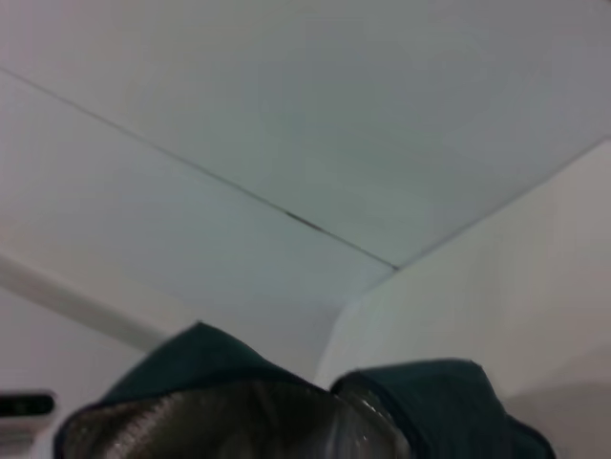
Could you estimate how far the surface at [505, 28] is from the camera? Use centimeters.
36.5

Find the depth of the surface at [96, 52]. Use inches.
19.4

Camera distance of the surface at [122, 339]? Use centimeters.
122.7

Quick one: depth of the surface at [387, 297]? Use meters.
0.640

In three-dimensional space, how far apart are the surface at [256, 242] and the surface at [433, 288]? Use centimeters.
22.2

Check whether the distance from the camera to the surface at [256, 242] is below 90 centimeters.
Yes

